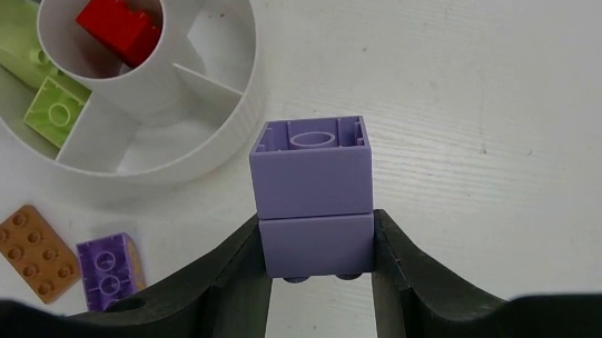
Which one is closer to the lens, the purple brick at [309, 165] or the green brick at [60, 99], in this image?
The purple brick, it seems.
